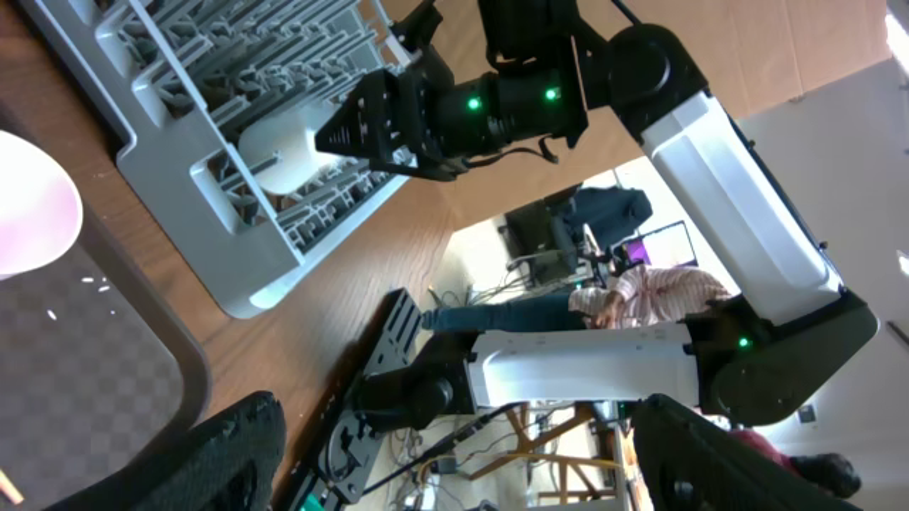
Input: Determine the left-right offset of the white cup at [39, 199] from the fingertips.
A) right 22.9 centimetres B) left 22.9 centimetres
Output: B
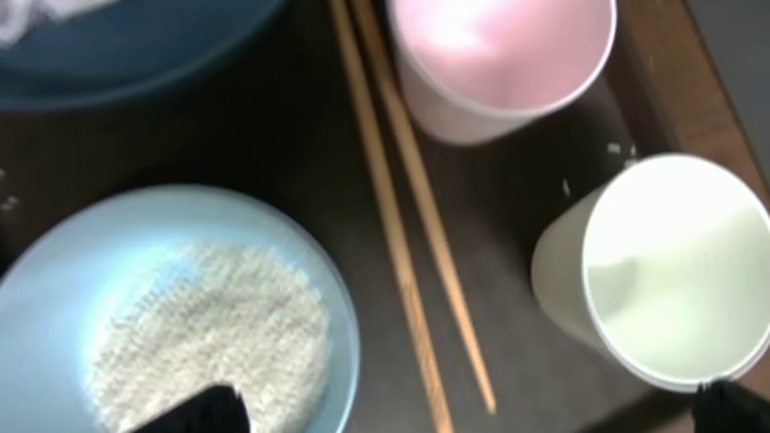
Input: Determine the left-right offset of the white cup at [658, 268] from the fingertips.
A) right 8.4 centimetres B) left 8.4 centimetres
Output: A
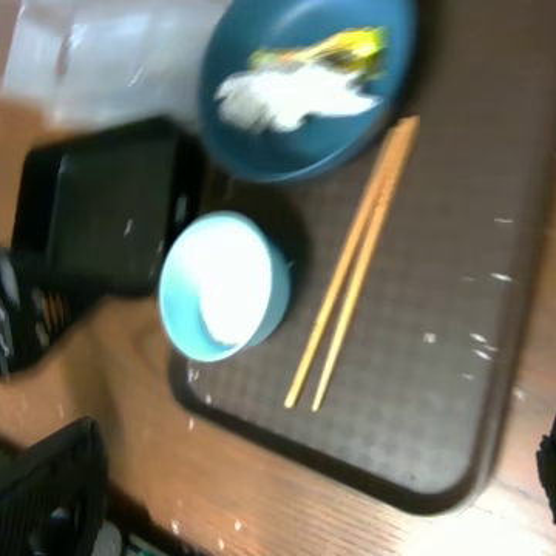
Input: Determine the left-right offset of the light-blue bowl at [223, 257] from the fingertips.
A) left 8.7 centimetres B) right 8.7 centimetres
Output: A
